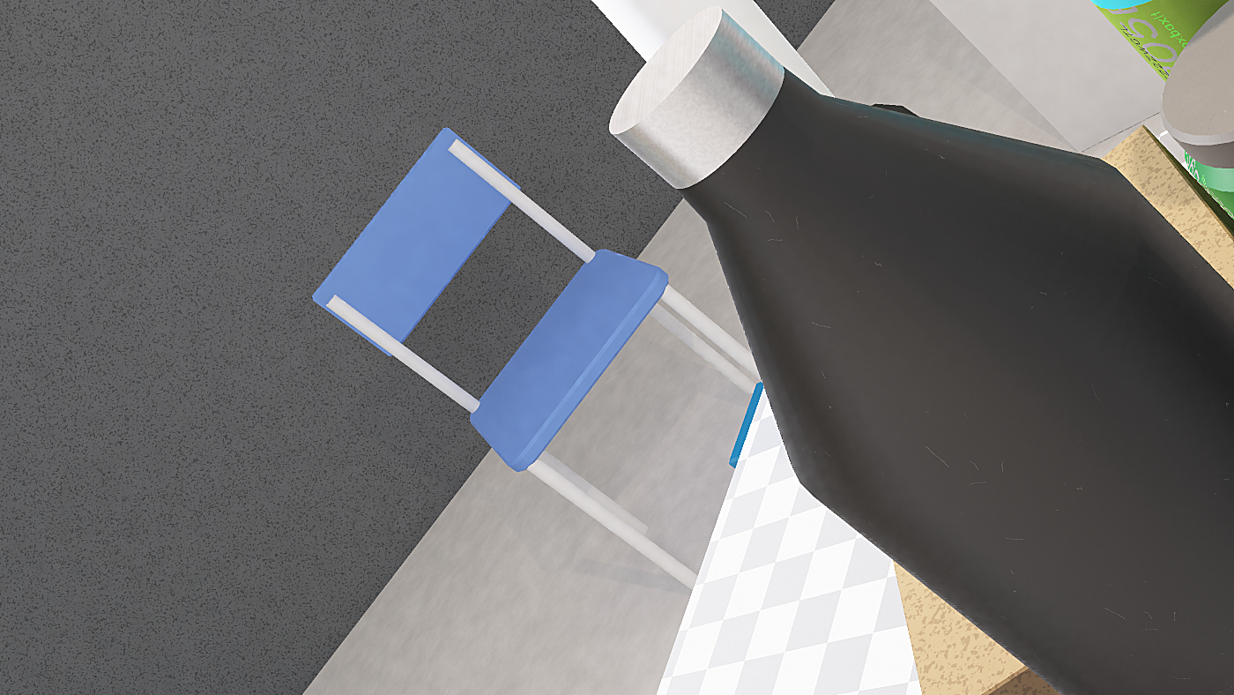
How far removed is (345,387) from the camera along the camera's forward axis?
3.788m

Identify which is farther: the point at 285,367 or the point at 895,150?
the point at 285,367

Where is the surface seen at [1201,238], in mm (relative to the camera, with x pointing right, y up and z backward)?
(200, 37, -457)

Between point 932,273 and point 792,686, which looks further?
point 792,686

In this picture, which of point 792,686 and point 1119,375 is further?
point 792,686

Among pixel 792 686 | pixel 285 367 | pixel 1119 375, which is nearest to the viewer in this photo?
pixel 1119 375

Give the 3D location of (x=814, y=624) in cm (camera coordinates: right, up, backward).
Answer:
(9.7, -13.5, -65.5)

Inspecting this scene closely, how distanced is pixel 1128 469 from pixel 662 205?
3.765 m

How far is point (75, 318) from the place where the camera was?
11.633ft

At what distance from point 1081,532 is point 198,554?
3.760 m

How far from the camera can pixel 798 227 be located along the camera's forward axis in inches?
9.39

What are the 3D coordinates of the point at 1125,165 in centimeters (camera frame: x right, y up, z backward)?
(19.8, 7.1, -52.0)

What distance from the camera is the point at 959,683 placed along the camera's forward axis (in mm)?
415

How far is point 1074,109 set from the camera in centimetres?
234.1

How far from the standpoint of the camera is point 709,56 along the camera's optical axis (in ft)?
0.759

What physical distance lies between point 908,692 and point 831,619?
7.9 centimetres

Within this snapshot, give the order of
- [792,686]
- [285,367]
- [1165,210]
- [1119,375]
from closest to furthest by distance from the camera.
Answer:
[1119,375] < [1165,210] < [792,686] < [285,367]

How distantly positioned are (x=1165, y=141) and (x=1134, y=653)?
48.1 cm

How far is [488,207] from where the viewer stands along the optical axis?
8.601ft

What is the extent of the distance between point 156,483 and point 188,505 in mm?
106

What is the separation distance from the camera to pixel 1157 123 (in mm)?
2278

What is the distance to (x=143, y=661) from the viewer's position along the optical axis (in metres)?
3.748

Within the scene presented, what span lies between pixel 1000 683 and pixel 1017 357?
0.666ft
